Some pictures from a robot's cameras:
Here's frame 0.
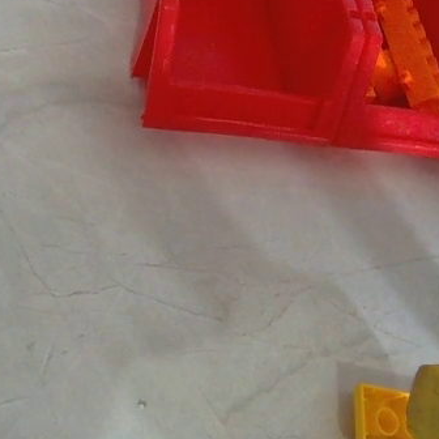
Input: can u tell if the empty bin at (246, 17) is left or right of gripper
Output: Right
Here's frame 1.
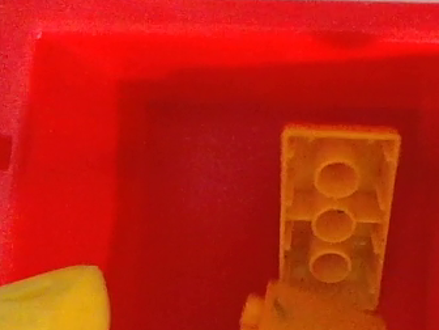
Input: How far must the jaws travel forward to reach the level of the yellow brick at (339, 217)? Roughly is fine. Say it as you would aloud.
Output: Five centimetres
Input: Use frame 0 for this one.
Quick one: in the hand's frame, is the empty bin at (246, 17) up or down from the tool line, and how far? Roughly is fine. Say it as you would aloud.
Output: Up three centimetres
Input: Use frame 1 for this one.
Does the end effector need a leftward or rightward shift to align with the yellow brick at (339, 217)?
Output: Right
